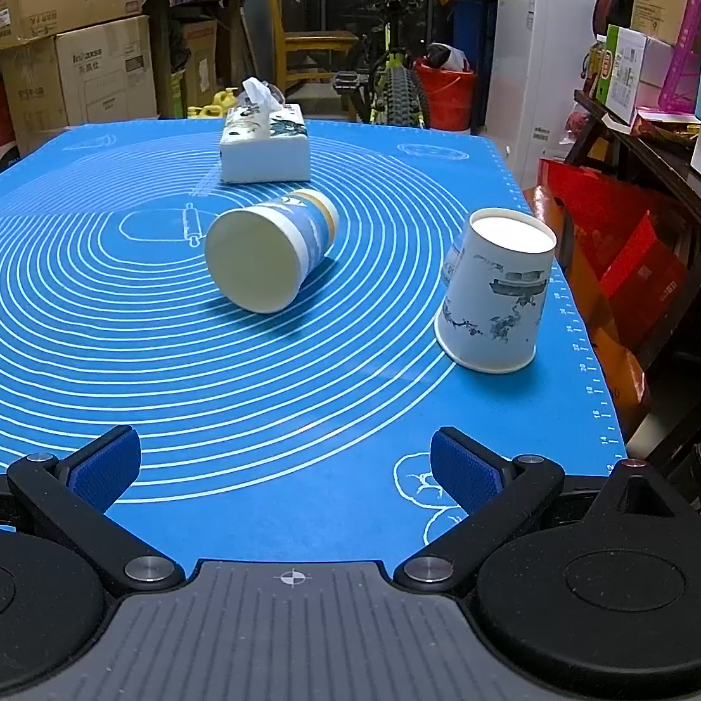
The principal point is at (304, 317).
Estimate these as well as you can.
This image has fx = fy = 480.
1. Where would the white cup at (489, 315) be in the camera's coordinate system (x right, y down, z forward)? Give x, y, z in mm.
(108, -3, 246)
